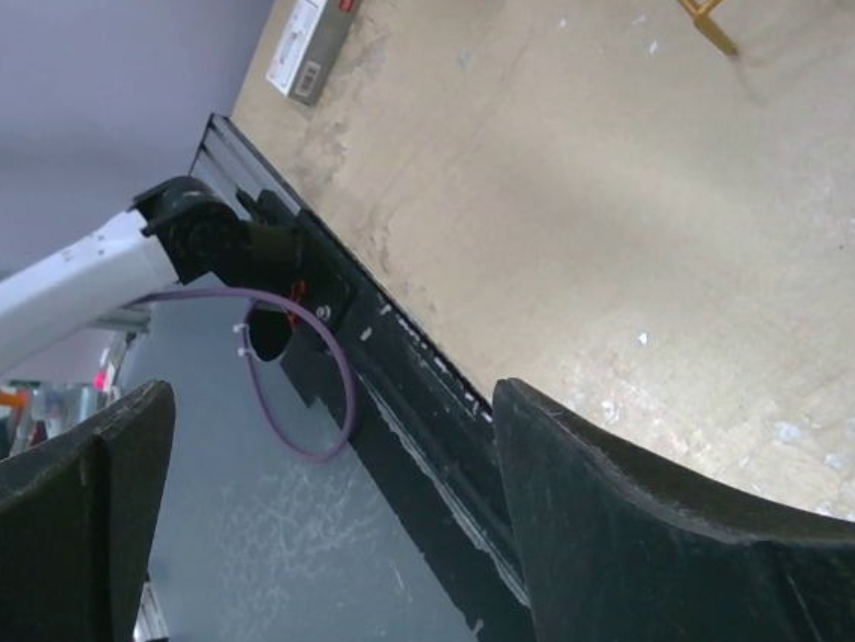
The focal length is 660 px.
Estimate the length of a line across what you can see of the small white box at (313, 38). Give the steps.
True span ≈ 6.0 cm
Edges: (285, 26), (341, 50)
Span in the image = √((341 - 285)² + (50 - 26)²) = 61 px
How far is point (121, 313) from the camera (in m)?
0.901
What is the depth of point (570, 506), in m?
0.101
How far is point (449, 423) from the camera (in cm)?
45.5
